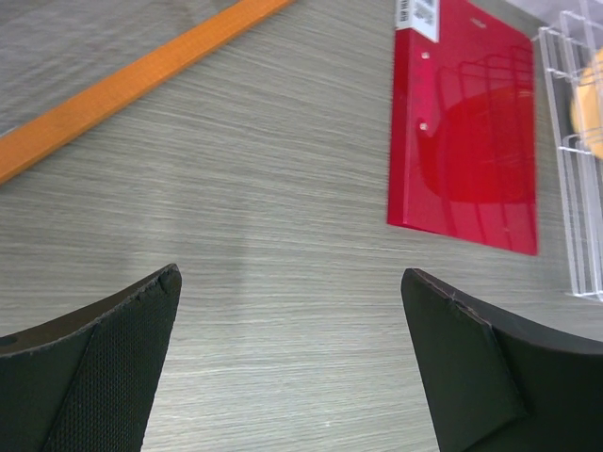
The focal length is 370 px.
Pixel (487, 346) has a depth from the camera of 8cm.
Of the pair pixel (137, 59) and pixel (551, 364), the one farther out is pixel (137, 59).
The range from the camera to pixel (528, 436) is 7cm.
The distance from the camera to pixel (49, 21) is 26cm.
Looking through the camera, pixel (440, 277) is about 39cm away.
The Euclidean distance from pixel (551, 364) to pixel (528, 436) measures 2cm.
